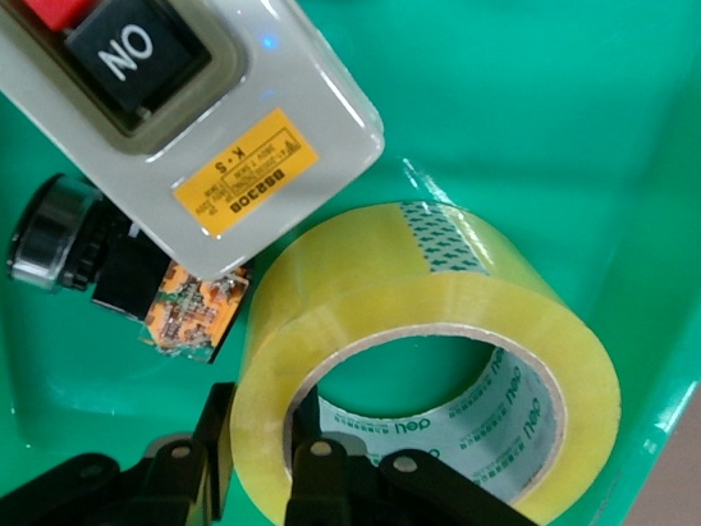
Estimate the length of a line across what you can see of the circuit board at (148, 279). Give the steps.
Actual size ≈ 6.5 cm
Edge pixels: (20, 216), (233, 322)
Size in pixels = sqrt((233 - 20)^2 + (322 - 216)^2) = 238 px
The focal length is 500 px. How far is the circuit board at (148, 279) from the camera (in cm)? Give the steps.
Distance = focal length * actual size / size in pixels = 500 * 6.5 / 238 = 13.7 cm
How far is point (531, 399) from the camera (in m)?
0.149
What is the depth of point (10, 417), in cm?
19.2
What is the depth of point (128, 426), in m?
0.199
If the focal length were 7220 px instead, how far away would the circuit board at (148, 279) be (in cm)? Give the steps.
Distance = focal length * actual size / size in pixels = 7220 * 6.5 / 238 = 197.2 cm
